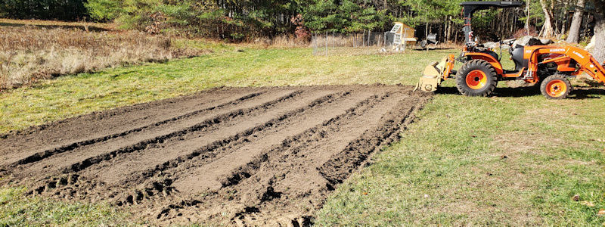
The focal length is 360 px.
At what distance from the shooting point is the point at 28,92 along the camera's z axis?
892 cm

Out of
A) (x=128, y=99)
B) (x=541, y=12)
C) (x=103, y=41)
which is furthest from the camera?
(x=541, y=12)

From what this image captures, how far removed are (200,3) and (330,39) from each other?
10.2m

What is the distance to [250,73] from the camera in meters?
12.8

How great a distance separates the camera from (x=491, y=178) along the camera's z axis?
392 cm

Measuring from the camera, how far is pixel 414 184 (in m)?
3.86

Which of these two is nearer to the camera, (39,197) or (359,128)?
(39,197)

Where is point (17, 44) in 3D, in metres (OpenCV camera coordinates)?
(-9.90, -2.40, 12.36)

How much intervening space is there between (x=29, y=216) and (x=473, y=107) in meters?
6.96

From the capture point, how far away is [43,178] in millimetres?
4121

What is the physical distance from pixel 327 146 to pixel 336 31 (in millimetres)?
24574

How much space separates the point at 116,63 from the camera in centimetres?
1350

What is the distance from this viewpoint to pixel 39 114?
23.1ft

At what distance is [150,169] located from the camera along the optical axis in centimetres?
436

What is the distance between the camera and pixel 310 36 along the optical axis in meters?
28.6

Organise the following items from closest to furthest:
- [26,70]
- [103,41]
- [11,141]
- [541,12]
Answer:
[11,141] → [26,70] → [103,41] → [541,12]

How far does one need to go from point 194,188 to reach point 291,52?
687 inches

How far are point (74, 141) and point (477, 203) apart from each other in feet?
18.0

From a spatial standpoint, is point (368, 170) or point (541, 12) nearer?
point (368, 170)

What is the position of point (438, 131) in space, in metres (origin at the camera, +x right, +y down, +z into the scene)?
(2.15, 0.28, 5.64)

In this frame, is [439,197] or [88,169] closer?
[439,197]

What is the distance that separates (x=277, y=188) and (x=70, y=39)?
13.9 m

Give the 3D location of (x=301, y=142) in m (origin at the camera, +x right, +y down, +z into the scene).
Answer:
(-0.02, 0.43, 5.29)
